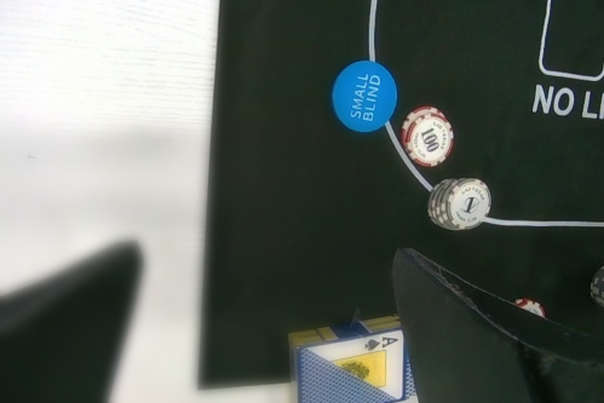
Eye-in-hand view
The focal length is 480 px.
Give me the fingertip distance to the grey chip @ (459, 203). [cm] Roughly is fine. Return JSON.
{"estimate_cm": 26}

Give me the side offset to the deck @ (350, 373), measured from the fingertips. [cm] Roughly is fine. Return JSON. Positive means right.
{"right_cm": 6}

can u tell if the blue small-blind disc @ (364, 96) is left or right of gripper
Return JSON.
{"estimate": "right"}

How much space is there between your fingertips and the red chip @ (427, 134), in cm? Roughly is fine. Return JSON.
{"estimate_cm": 25}

